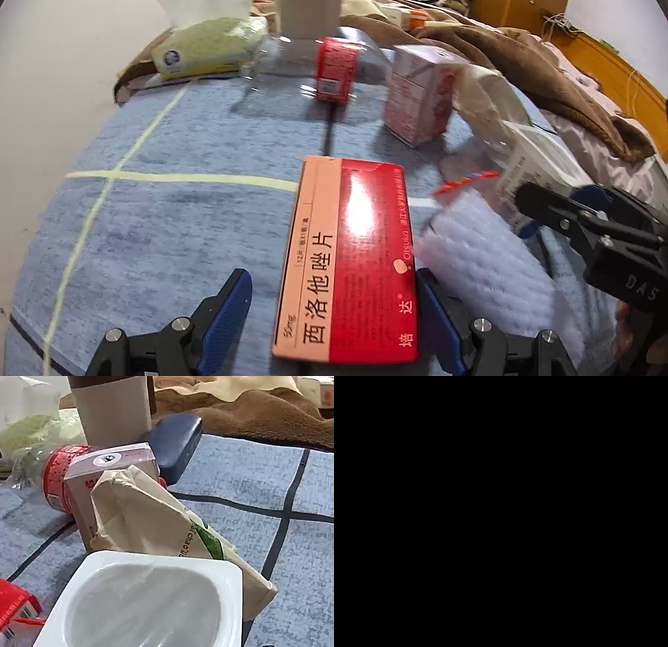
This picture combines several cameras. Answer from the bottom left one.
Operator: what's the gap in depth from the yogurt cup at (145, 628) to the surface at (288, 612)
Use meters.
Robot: Something like 0.060 m.
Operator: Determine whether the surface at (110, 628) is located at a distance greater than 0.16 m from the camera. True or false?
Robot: false
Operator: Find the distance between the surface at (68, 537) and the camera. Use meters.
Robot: Roughly 0.242 m from the viewpoint.
